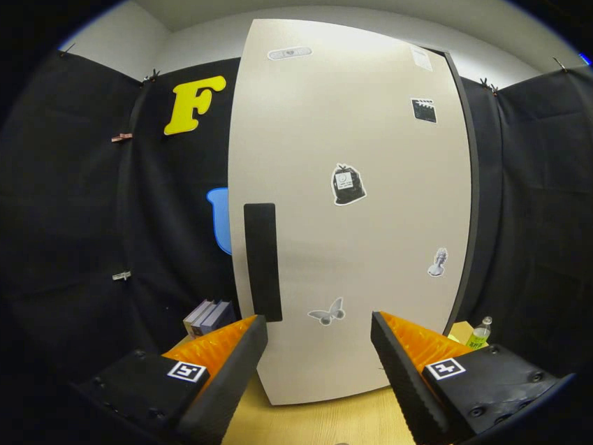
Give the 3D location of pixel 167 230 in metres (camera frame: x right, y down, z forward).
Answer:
(-0.505, 0.038, 0.791)

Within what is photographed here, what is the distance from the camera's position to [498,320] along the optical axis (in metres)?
0.669

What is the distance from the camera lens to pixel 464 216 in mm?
272

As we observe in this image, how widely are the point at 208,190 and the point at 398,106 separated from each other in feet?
2.355

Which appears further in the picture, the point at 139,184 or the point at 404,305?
the point at 139,184

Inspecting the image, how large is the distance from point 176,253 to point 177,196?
0.252 metres

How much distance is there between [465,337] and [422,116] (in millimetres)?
818

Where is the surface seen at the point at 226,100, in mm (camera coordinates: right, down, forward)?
(-286, -539, 747)

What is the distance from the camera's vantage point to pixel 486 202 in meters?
0.761

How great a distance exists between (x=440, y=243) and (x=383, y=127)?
0.654 ft

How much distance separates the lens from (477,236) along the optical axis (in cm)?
79.4

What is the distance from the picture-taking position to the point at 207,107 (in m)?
0.753

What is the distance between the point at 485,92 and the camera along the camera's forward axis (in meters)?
0.663

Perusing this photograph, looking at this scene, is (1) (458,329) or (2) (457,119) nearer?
(2) (457,119)

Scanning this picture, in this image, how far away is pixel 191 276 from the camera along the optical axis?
0.812m

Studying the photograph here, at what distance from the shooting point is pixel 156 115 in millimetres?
758

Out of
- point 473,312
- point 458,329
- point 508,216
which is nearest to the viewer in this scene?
point 458,329

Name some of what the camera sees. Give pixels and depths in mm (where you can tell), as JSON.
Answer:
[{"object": "tall dark recessed handle", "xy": [262, 262]}, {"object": "black bag-shaped sticker", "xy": [348, 185]}, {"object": "butterfly sticker", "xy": [325, 316]}, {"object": "small bust sticker", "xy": [438, 262], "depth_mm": 281}, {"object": "small clear bottle", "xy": [480, 334]}, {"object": "light wooden floor", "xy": [320, 429]}]
